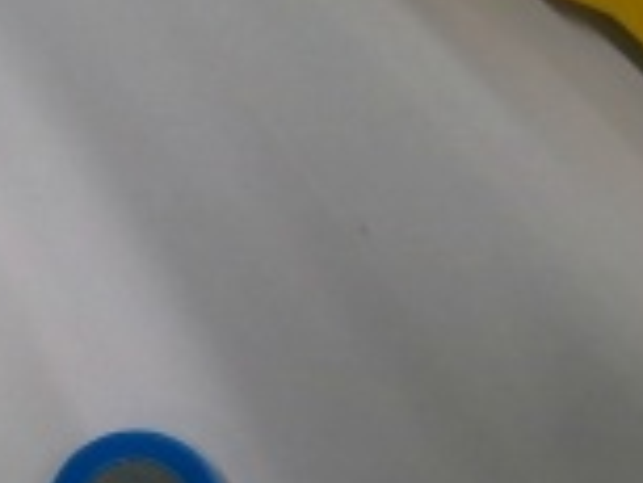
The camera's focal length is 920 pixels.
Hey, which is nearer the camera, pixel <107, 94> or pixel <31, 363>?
Pixel <31, 363> is closest.
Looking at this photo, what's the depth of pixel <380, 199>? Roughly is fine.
It's about 19 cm away.
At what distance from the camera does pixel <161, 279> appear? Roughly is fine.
Close to 17 cm.
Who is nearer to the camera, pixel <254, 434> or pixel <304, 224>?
Pretty sure it's pixel <254, 434>.
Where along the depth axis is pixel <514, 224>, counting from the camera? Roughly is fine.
That's 19 cm.
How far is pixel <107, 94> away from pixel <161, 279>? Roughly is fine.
I'd say 5 cm.
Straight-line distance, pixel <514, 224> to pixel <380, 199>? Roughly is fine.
I'd say 3 cm.
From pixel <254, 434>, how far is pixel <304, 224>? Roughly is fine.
It's about 5 cm.
